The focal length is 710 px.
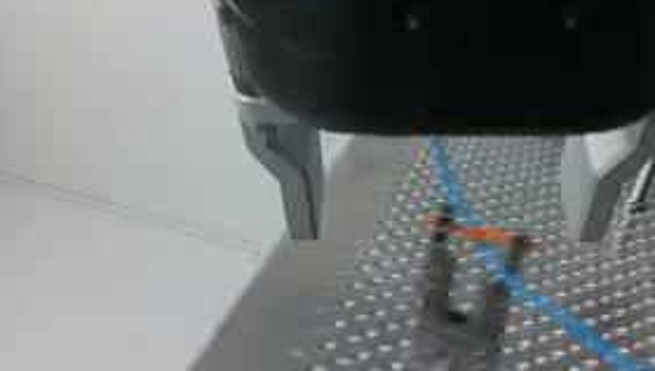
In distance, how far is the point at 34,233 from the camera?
1.60 meters

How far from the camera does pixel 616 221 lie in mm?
565

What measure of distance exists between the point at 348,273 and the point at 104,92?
116.7cm

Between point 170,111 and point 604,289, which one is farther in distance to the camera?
point 170,111

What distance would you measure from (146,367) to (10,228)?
0.51 meters

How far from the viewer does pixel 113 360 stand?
132.5 centimetres

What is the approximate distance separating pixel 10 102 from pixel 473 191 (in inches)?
51.70

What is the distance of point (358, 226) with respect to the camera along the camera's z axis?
52.3 cm

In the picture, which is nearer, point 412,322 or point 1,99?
point 412,322

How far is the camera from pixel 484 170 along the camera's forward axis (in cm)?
61.7

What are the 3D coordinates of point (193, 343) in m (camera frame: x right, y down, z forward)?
(-0.250, 0.298, 1.376)

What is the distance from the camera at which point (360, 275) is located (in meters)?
0.47

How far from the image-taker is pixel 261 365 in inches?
15.72

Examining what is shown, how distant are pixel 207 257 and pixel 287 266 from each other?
114.5cm

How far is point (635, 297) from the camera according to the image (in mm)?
483

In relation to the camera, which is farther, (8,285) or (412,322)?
(8,285)

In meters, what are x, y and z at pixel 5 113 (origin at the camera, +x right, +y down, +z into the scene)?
(-0.699, -0.157, 1.632)
